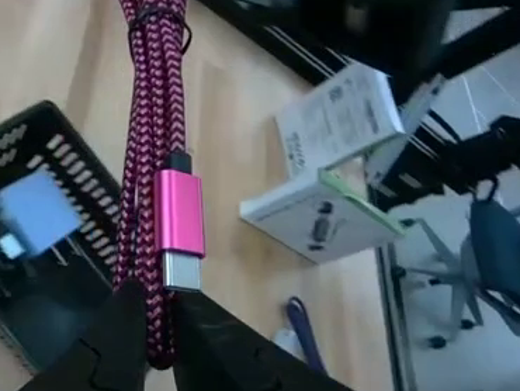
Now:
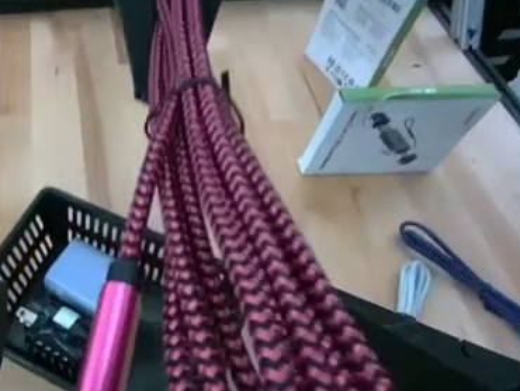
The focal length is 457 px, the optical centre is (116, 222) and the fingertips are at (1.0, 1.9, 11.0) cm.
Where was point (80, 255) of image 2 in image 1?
[44, 189]
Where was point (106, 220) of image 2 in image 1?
[92, 167]
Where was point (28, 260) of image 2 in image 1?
out of view
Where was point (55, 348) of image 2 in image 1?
out of view
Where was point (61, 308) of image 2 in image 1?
[7, 234]
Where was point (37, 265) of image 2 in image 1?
out of view
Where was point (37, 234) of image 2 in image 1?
[7, 145]
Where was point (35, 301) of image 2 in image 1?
out of view
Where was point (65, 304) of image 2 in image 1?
[11, 232]
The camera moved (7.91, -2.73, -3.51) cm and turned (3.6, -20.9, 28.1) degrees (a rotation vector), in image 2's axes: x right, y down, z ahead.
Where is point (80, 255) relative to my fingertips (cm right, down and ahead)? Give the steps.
Same point in image 1: (44, 189)
Lens distortion: small
Corrected for the turn = (44, 189) rotated by (-3.6, 20.9, -28.1) degrees = (206, 214)
Shift in x = 206 - 80 = 126 px
Pixels from centre = 206 - 116 = 90 px
Depth = (focal length * move right - pixels from centre * move ahead) / shift = (457 * 7.91 - 90 * (-3.51)) / 126 = (3614.87 - (-315.9)) / 126 = 3930.77 / 126 = 31.2 cm
Right of the camera = (x - centre x) * depth / focal length = (80 - 116) * 31.2 / 457 = -2.5 cm
Down from the camera = (y - centre y) * depth / focal length = (255 - 222) * 31.2 / 457 = 2.3 cm
From the fingertips = (right, down, depth) - fingertips = (-2.5, 2.3, 31.2) - (1.0, 1.9, 11.0) = (-3.5, 0.4, 20.2) cm
Is that point where the fingertips would close? no
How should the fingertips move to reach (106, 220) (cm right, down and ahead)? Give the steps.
Same point in image 1: (92, 167)
Lens distortion: small
Corrected for the turn = (92, 167) rotated by (-3.6, 20.9, -28.1) degrees = (239, 171)
Shift in x = 239 - 106 = 133 px
Pixels from centre = 239 - 116 = 123 px
Depth = (focal length * move right - pixels from centre * move ahead) / shift = (457 * 7.91 - 123 * (-3.51)) / 133 = (3614.87 - (-431.73)) / 133 = 4046.6 / 133 = 30.4 cm
Right of the camera = (x - centre x) * depth / focal length = (106 - 116) * 30.4 / 457 = -0.7 cm
Down from the camera = (y - centre y) * depth / focal length = (220 - 222) * 30.4 / 457 = -0.1 cm
From the fingertips = (right, down, depth) - fingertips = (-0.7, -0.1, 30.4) - (1.0, 1.9, 11.0) = (-1.7, -2.0, 19.4) cm
Is that point where the fingertips would close? no
